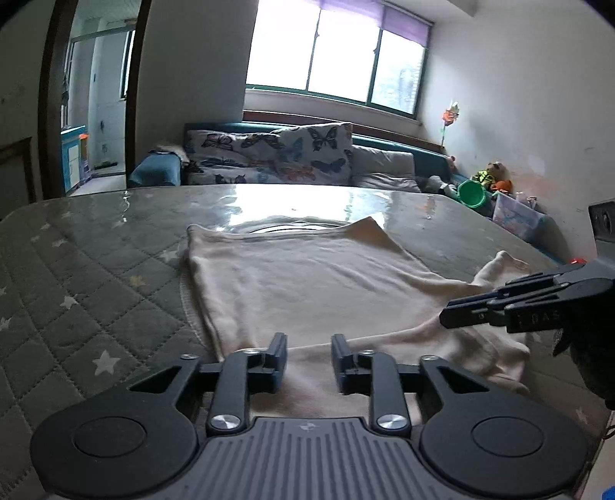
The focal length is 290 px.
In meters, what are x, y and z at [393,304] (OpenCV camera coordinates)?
(0.089, 0.035, 0.292)

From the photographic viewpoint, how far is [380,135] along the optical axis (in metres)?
2.430

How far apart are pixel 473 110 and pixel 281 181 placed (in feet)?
6.876

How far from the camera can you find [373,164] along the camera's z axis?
2052 millimetres

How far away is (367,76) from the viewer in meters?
2.529

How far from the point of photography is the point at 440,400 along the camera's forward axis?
68 millimetres

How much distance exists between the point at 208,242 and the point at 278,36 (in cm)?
282.7

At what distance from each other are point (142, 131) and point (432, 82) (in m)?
3.011

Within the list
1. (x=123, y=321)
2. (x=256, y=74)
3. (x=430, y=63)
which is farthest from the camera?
(x=430, y=63)

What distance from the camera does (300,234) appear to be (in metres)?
0.401

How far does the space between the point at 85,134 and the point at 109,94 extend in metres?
0.692

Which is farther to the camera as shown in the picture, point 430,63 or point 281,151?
point 430,63

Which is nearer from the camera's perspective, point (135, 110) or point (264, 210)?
point (264, 210)

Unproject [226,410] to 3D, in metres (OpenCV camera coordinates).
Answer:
(-0.022, 0.037, 0.068)

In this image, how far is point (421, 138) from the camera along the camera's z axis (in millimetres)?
2906

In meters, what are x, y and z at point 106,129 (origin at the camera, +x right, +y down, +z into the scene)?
(-2.892, -2.017, 2.951)

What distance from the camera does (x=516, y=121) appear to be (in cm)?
173.9

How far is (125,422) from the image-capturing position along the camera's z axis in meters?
0.053

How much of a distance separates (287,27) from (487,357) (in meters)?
3.058

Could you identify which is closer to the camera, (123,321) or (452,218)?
(123,321)

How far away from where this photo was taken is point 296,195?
56.4 centimetres

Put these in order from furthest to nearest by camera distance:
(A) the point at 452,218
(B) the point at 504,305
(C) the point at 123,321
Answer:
(A) the point at 452,218
(C) the point at 123,321
(B) the point at 504,305

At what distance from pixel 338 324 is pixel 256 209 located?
28.3 centimetres
